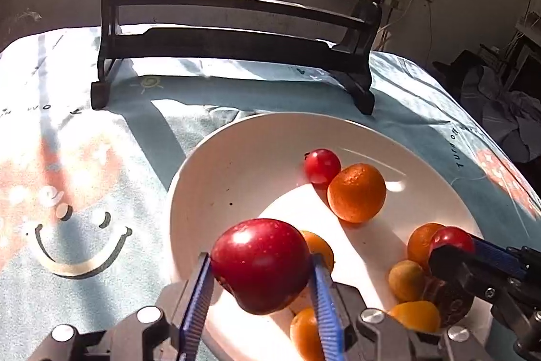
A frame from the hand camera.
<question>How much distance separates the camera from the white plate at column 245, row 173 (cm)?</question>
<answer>24 cm</answer>
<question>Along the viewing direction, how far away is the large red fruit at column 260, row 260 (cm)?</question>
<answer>10 cm</answer>
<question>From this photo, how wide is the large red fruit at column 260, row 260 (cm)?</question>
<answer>4 cm</answer>
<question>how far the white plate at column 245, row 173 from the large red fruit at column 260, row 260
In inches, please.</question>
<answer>6 in</answer>
